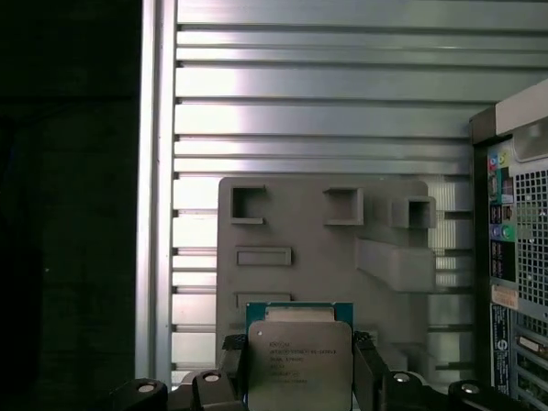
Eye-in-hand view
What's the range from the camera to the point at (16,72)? 1210 millimeters
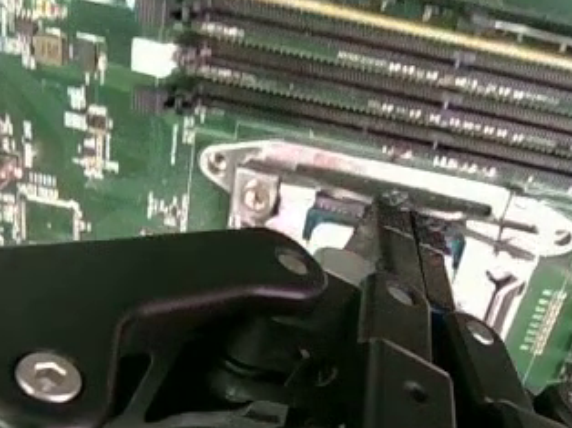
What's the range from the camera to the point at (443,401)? 89 millimeters
